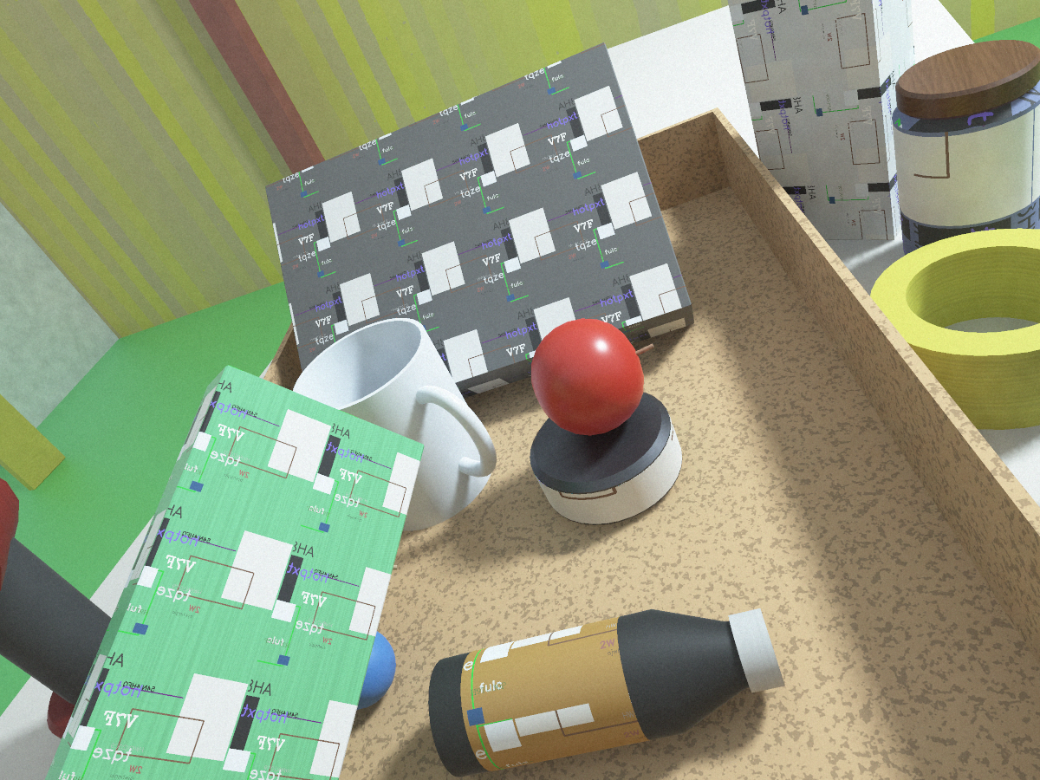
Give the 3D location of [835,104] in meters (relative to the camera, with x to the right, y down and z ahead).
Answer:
(0.207, -0.188, 0.469)

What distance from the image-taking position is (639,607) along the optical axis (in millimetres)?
352

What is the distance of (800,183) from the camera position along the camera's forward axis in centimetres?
52.2

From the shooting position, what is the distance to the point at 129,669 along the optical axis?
256 mm

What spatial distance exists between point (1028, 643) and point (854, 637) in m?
0.061

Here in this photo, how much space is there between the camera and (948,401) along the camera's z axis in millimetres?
285

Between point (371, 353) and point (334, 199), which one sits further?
point (334, 199)

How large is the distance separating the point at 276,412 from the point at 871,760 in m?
0.272

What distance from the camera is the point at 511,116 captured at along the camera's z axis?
52.1cm

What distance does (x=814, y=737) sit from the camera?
0.278 metres

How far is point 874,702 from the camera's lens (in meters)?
0.279

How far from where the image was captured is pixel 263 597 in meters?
0.288

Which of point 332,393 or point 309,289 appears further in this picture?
point 309,289

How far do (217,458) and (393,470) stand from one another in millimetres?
78

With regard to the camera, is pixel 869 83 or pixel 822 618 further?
pixel 869 83

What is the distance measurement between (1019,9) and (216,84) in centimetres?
295.4

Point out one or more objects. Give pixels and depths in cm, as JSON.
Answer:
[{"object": "can", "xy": [608, 466], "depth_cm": 38.5}, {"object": "box", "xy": [485, 228], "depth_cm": 51.4}]

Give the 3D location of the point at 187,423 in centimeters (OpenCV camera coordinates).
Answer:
(-119.9, 12.0, 257.5)
